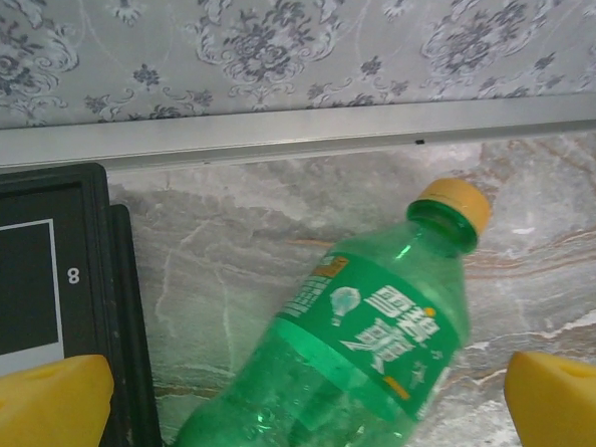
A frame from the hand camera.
Query: The spot at pixel 251,399 closer than 5 cm to the lens?
Result: no
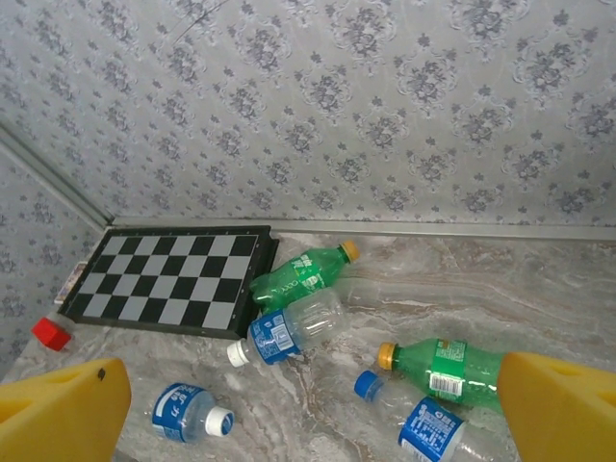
Query: The spot at pixel 417,197 closer than 89 cm to the lens?
Result: yes
